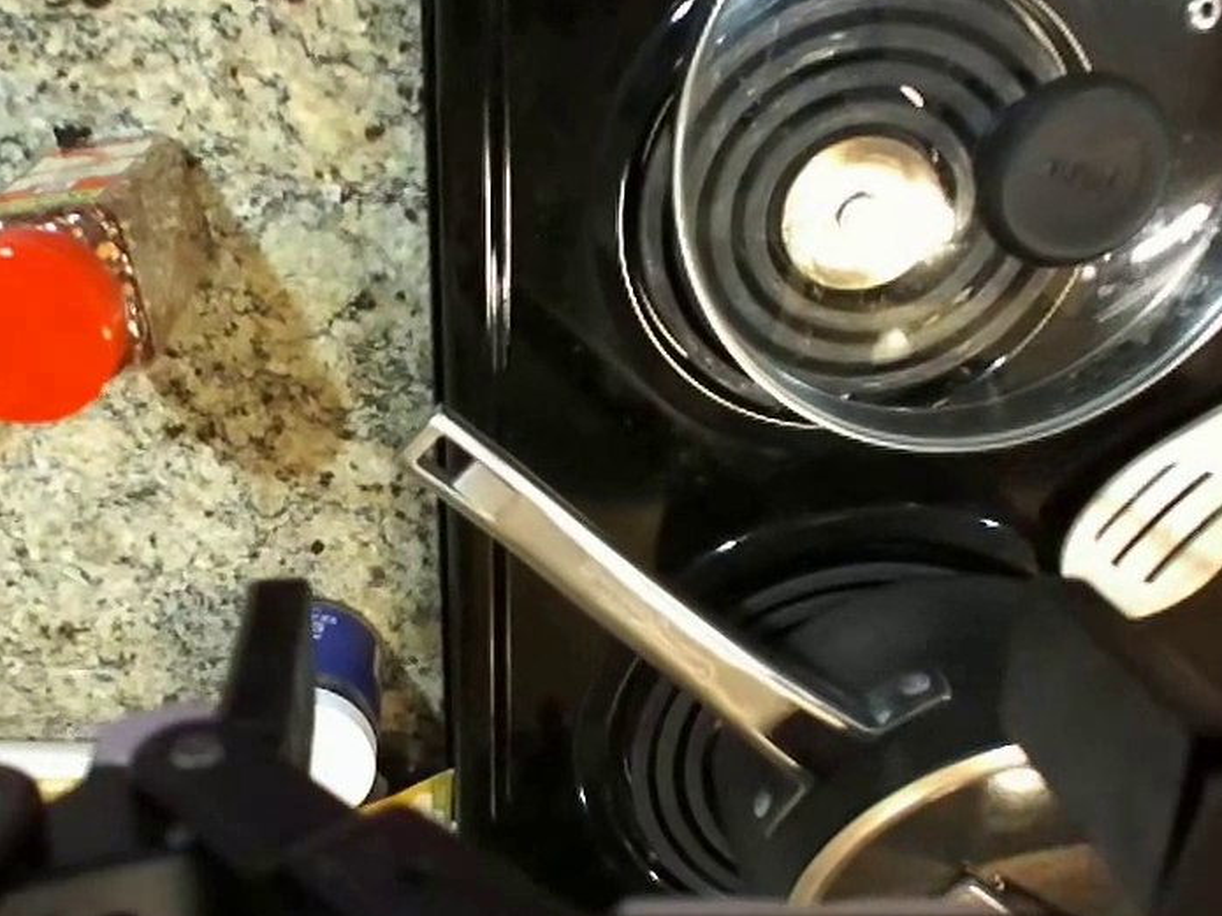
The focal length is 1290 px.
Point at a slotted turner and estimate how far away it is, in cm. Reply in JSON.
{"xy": [1159, 531], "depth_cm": 49.8}
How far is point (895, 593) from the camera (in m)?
0.489
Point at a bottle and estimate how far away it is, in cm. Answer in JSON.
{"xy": [57, 299], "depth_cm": 37.1}
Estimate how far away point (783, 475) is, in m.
0.497
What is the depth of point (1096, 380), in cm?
44.9
